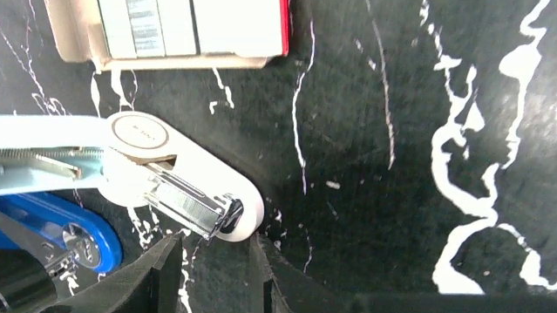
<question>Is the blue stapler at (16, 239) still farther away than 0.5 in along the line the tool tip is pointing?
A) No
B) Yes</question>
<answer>B</answer>
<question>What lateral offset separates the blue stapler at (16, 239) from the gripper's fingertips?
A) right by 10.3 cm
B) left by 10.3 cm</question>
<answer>B</answer>
